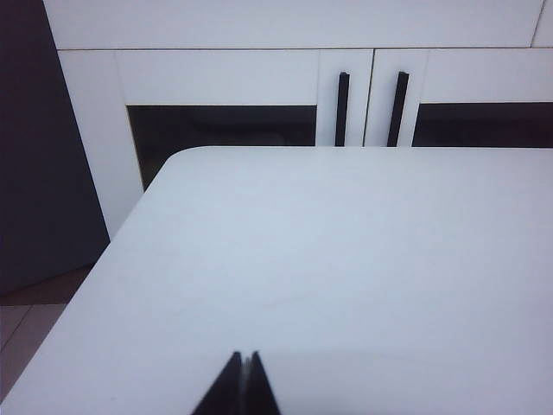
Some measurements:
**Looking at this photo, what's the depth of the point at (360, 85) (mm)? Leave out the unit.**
527

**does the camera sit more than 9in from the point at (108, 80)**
Yes

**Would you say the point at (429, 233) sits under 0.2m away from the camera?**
No

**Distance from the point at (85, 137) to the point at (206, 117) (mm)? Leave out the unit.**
174

